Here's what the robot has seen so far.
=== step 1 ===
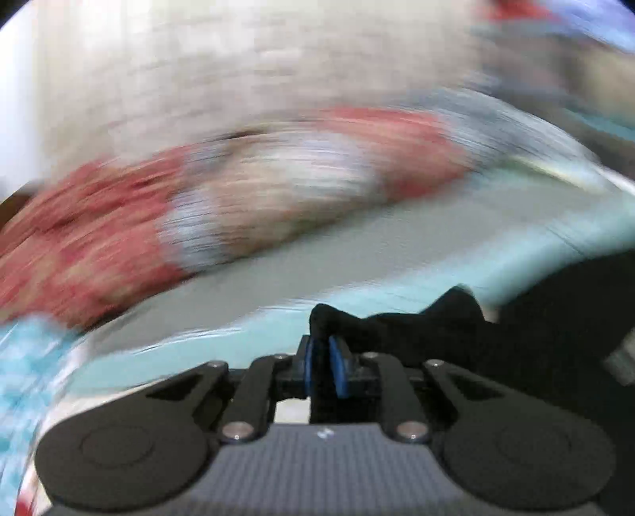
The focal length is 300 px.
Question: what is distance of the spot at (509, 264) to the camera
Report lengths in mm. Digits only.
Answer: 367

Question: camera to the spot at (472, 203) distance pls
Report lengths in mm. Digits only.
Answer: 547

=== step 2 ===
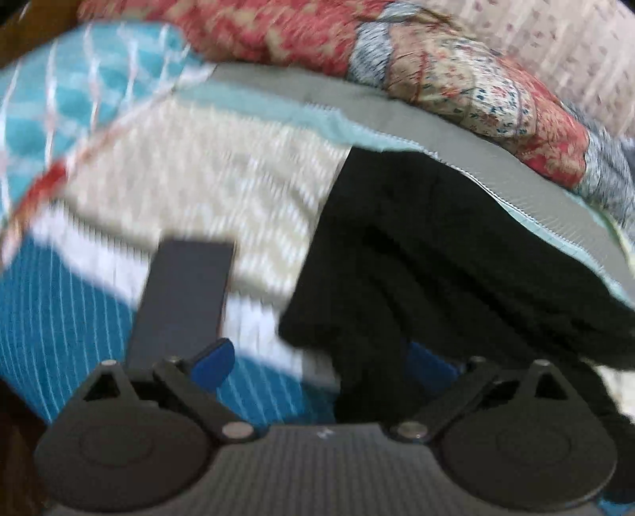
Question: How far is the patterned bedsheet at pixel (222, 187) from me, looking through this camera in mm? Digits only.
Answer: 286

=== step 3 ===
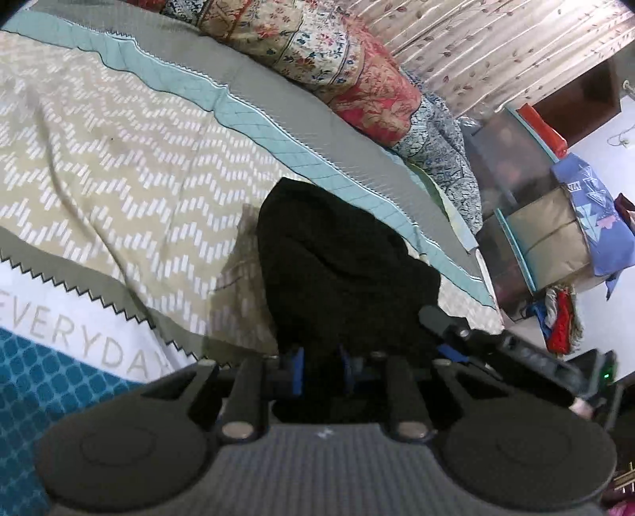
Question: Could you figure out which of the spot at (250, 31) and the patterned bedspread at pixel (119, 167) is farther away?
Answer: spot at (250, 31)

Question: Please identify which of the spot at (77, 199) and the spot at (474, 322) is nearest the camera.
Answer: spot at (77, 199)

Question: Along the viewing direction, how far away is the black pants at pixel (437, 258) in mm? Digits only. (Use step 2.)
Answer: 268

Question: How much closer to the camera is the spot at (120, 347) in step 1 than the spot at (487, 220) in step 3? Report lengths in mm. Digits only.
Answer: 657

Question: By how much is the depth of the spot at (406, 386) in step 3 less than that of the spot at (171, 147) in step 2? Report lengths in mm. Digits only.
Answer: 231

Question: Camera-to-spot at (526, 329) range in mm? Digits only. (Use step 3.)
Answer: 840

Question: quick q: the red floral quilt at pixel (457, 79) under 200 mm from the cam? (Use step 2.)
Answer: no

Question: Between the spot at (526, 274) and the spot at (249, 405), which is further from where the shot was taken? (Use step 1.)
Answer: spot at (526, 274)

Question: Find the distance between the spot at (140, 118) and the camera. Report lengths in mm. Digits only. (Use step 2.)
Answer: 335

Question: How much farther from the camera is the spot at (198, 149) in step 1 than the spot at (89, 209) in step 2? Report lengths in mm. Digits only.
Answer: 517

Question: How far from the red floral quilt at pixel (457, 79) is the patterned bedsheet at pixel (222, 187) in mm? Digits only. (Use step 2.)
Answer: 517

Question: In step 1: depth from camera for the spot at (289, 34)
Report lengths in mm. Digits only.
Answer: 874

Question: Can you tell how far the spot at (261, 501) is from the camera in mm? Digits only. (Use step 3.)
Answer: 39

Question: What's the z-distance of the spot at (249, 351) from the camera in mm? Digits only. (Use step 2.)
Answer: 202

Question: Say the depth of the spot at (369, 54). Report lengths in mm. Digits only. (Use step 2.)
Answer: 462

